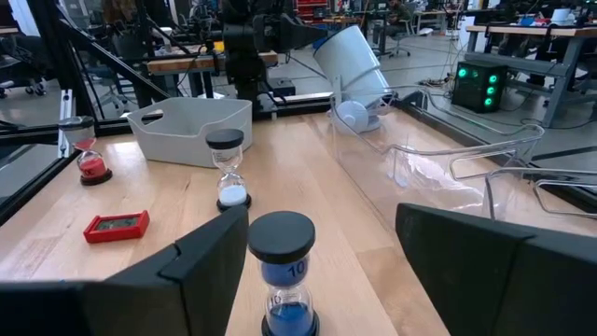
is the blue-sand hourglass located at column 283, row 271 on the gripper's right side No.
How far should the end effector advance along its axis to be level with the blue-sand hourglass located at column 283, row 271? 0.059 m.
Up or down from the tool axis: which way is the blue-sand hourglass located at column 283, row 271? Down.
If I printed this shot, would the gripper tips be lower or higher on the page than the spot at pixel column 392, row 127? Lower.
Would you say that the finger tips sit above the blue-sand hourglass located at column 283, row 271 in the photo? Yes.
